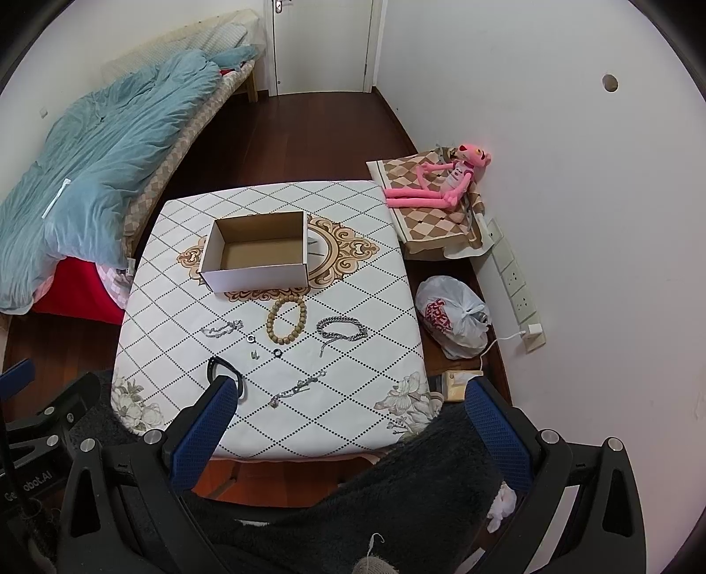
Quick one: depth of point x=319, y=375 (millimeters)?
396 mm
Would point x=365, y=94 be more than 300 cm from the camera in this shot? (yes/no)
No
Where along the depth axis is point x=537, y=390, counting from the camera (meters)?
0.615 m
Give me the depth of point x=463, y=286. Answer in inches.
33.2 in
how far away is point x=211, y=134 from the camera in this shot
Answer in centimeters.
151.1 cm
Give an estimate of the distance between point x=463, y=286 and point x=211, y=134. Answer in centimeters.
192.1 cm
